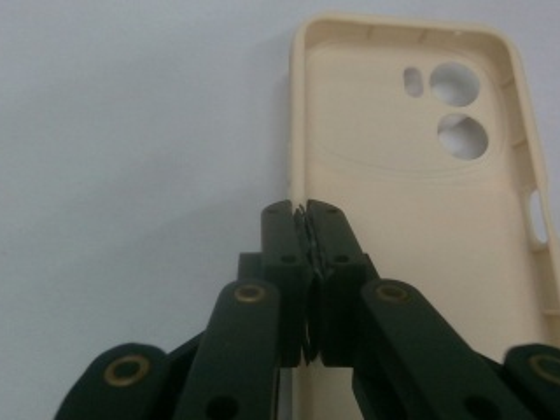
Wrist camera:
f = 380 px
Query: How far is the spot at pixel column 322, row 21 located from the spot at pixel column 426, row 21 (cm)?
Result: roughly 3.4 centimetres
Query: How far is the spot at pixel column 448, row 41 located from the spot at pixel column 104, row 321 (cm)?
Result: roughly 14.5 centimetres
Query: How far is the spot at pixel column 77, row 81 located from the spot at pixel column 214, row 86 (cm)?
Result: roughly 4.9 centimetres
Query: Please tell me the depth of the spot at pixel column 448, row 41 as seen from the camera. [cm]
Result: roughly 13.4 centimetres
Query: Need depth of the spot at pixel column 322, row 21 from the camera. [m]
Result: roughly 0.125 metres
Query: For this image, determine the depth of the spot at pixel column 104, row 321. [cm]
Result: roughly 10.9 centimetres
